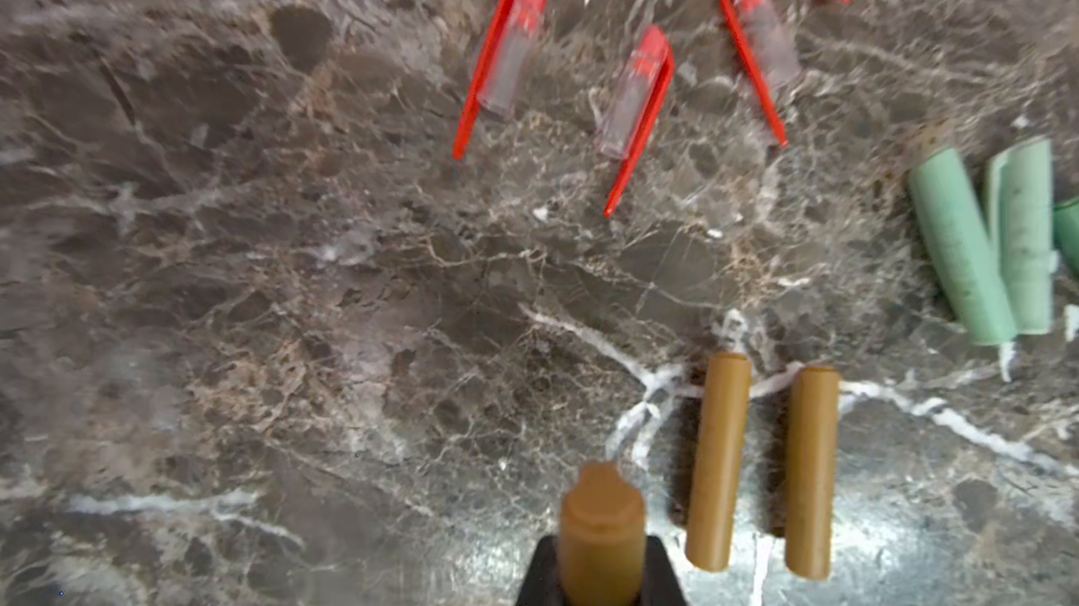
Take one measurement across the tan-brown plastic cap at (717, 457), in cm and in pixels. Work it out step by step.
True size: about 5.8 cm
Edges: (704, 569), (731, 353)
Size in the image = sqrt((731 - 704)^2 + (569 - 353)^2) = 218 px
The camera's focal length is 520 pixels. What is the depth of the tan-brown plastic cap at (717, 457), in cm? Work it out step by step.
Depth = focal length * true size / size in the image = 520 * 5.8 / 218 = 13.8 cm
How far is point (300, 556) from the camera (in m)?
0.15
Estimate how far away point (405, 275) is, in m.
0.15
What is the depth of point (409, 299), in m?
0.15
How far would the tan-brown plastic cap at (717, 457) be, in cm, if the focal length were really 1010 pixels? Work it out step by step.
Depth = focal length * true size / size in the image = 1010 * 5.8 / 218 = 26.9 cm
